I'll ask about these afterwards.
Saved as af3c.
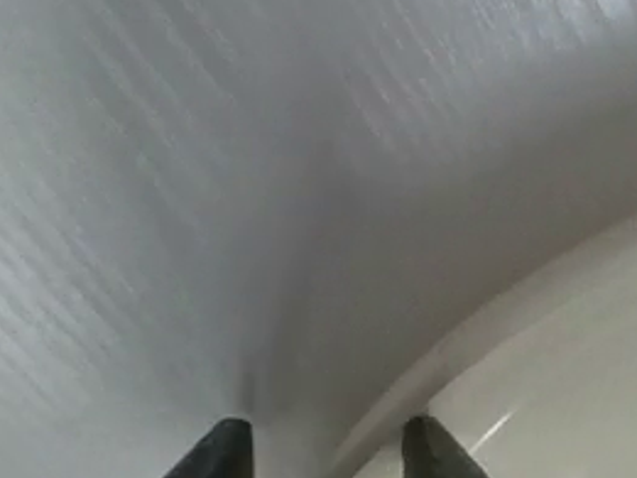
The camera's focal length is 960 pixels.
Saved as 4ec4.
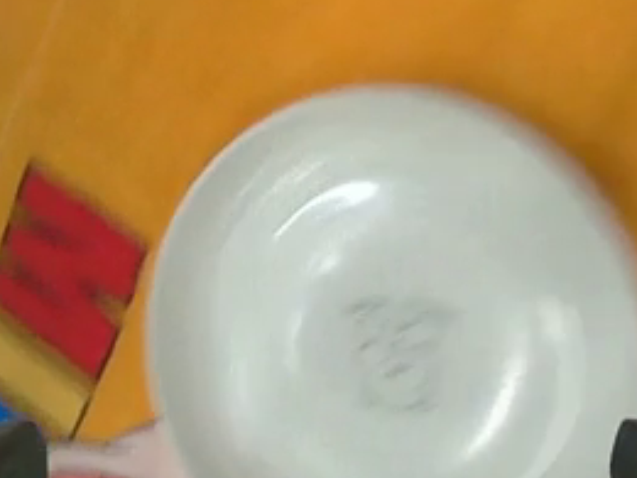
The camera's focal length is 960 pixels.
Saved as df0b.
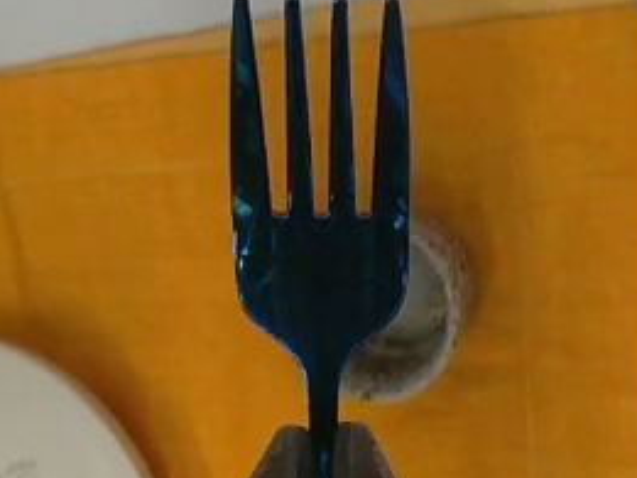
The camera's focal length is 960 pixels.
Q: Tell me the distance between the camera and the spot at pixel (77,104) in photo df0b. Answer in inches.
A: Approximately 16.8 in
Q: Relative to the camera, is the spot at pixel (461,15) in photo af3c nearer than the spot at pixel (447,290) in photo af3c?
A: Yes
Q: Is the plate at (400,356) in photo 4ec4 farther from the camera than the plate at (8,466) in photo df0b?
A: No
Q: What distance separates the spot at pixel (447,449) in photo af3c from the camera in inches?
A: Approximately 4.9 in
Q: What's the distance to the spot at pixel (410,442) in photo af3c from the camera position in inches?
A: Approximately 5.2 in
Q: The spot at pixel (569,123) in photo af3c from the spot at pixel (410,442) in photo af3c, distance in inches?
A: Approximately 1.9 in
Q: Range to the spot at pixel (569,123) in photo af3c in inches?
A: Approximately 5.1 in
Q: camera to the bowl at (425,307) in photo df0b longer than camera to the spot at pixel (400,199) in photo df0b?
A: Yes
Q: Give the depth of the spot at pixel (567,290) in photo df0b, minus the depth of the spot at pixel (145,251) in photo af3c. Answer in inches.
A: 8.5 in
